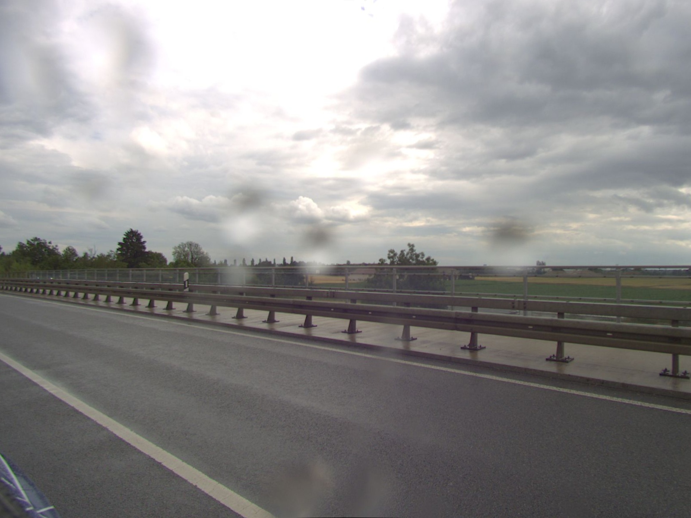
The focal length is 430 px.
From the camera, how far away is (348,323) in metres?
10.2

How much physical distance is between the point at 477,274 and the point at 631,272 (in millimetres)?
3146

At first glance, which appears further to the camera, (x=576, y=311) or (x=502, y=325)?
(x=502, y=325)

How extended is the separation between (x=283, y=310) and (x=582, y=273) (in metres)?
6.49

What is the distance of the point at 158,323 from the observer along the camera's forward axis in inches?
447

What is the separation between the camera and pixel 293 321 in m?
10.6

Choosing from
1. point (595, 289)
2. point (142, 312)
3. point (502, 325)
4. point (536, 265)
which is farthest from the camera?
point (142, 312)

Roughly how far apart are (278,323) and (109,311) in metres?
8.15

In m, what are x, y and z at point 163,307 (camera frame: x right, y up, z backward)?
(-6.44, -1.67, -15.34)

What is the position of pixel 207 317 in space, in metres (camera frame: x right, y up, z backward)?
(-3.84, -1.58, -12.08)

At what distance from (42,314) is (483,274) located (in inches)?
555

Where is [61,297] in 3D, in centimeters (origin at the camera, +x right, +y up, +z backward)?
(-1461, -191, -2239)

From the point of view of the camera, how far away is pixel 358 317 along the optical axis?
8.26m

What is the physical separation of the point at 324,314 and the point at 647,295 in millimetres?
6201

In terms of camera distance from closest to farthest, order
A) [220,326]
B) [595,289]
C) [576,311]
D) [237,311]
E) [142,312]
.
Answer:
[576,311], [595,289], [220,326], [237,311], [142,312]

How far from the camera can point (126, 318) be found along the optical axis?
42.0ft

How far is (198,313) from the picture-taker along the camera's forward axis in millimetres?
13009

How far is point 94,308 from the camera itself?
16.1 m

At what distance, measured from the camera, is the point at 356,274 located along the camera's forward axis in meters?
13.0

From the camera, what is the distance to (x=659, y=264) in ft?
26.3

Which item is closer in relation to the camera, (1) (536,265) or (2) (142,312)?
(1) (536,265)

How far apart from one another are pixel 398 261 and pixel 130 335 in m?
36.9

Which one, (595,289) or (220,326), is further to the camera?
(220,326)
